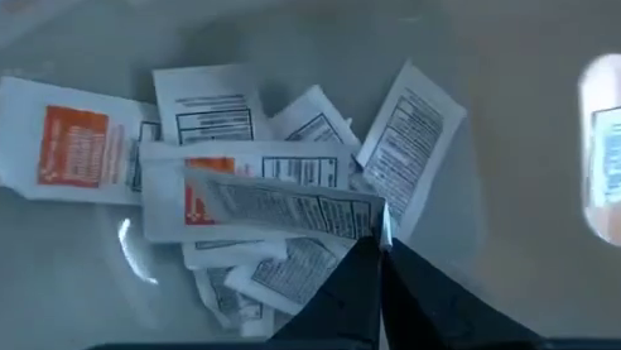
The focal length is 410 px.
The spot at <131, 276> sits 5.3 inches from the camera.
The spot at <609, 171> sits 7.7 inches from the camera.
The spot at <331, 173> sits 5.6 inches from the camera.
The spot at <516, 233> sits 7.3 inches from the camera.
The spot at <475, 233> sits 7.0 inches from the camera.
